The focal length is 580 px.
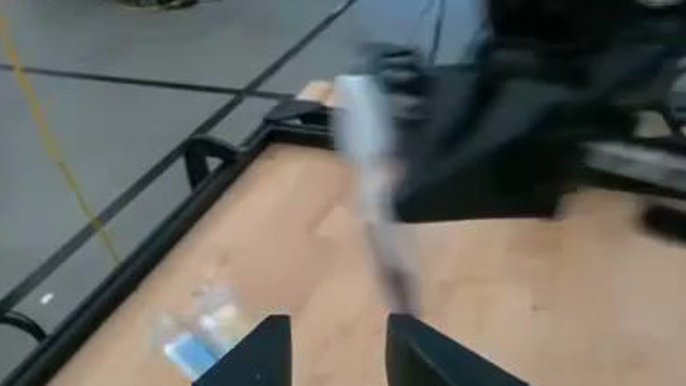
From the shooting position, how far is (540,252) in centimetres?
52.8

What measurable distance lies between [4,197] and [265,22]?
2.148 m

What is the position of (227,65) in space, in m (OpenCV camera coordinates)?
(-0.666, -0.728, 3.311)

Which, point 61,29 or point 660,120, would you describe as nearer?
point 660,120

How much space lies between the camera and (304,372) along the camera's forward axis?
16.78 inches

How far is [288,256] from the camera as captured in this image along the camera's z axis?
1.772 ft

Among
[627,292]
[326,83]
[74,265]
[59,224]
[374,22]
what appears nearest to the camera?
[627,292]

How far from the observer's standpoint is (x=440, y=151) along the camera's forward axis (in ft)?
0.770

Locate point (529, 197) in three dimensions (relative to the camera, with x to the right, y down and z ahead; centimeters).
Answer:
(7.7, 0.2, 25.0)

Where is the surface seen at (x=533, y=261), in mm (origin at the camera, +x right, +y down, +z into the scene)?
(163, 60, 517)

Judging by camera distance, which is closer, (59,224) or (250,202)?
(250,202)

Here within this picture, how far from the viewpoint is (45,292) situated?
5.925 ft

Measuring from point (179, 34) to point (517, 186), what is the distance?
3.906 m

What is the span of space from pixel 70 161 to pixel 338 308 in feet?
7.879

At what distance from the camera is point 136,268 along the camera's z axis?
1.692 ft

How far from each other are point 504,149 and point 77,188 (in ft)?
7.632

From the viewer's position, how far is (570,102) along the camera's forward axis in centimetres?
23.3

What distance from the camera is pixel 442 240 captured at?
549 millimetres

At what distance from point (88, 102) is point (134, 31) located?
3.686 ft

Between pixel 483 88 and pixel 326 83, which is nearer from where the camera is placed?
pixel 483 88

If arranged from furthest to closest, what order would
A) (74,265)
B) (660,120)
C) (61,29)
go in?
(61,29)
(74,265)
(660,120)

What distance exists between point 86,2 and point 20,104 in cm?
194.0

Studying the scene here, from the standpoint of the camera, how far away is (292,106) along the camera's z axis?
2.477 ft
